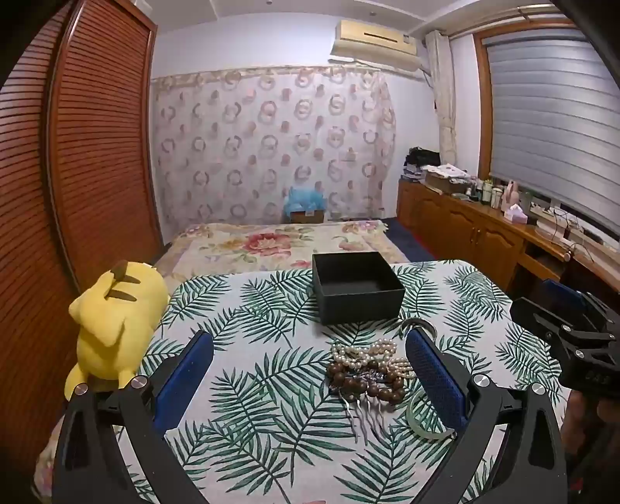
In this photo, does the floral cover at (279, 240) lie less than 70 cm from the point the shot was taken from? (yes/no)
no
